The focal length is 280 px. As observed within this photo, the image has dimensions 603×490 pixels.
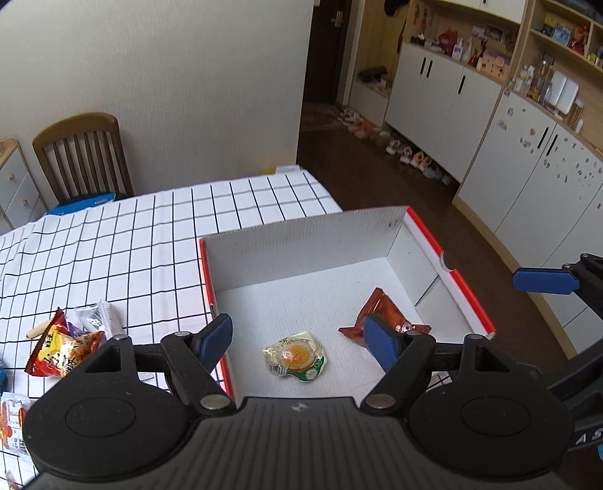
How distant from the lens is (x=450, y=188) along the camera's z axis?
2.025m

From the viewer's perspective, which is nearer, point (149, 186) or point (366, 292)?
point (366, 292)

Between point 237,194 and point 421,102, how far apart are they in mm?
2023

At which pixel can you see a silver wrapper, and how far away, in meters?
(98, 317), 0.296 meters

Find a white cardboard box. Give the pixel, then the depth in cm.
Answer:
[302,241], 36.1 cm

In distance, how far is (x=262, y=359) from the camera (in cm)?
32.4

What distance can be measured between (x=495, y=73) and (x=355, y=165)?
52.75 inches

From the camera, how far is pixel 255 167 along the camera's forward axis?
1345 millimetres

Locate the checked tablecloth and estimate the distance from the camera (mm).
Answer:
(113,241), 420 mm

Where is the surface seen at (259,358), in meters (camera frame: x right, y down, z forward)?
(-0.048, 0.130, 0.324)

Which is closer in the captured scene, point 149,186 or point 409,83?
point 149,186

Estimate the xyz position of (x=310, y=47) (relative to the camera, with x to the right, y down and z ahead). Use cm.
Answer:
(11.7, -204.1, 228.3)

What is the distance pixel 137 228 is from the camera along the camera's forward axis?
445 mm

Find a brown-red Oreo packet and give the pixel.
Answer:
(384,313)

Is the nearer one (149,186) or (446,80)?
(149,186)

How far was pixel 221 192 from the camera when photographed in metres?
0.525

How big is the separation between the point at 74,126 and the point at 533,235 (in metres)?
2.403

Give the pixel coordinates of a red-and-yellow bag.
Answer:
(60,351)

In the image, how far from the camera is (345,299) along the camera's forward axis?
1.292ft

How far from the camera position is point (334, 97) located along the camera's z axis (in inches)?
111.28

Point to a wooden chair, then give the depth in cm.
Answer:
(83, 155), 87.6 cm

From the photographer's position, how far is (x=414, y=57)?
172.4cm

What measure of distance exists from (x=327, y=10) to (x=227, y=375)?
3076mm
